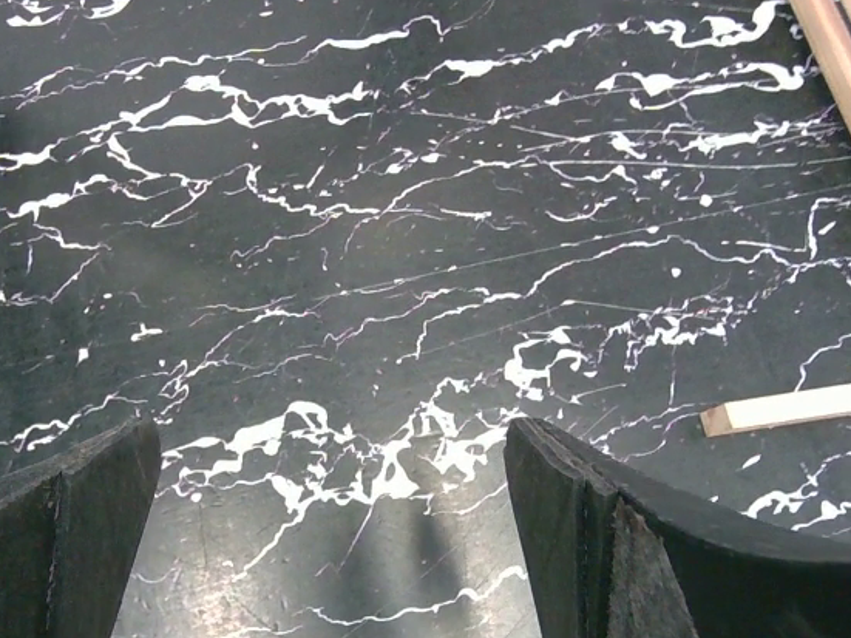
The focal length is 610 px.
Q: What's the lateral misalignment of the wooden stick at (802, 407) relative to the jaws?
A: 20.9 cm to the right.
Q: How far ahead, along the approach direction, is the wooden stick at (802, 407) from the gripper fingers?
A: 7.3 cm.
